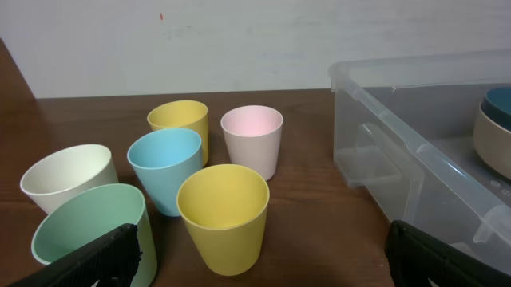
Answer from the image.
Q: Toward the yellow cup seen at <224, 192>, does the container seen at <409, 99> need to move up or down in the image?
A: down
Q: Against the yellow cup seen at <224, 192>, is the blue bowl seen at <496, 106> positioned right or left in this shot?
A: right
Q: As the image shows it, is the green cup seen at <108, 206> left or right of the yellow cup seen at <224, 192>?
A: left
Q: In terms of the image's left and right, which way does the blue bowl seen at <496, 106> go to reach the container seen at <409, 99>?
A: left
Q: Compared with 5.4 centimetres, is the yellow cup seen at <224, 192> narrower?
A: nope
